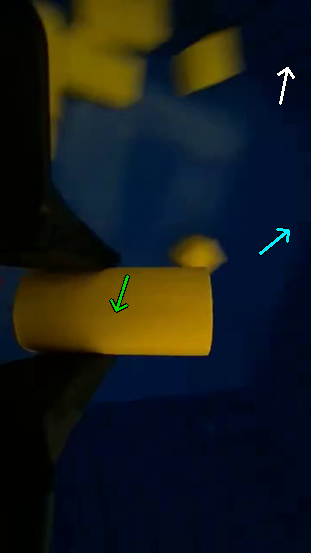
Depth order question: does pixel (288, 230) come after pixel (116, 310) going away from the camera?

yes

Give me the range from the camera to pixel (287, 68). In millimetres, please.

approx. 270 millimetres

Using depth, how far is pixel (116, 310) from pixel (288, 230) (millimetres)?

approx. 322 millimetres

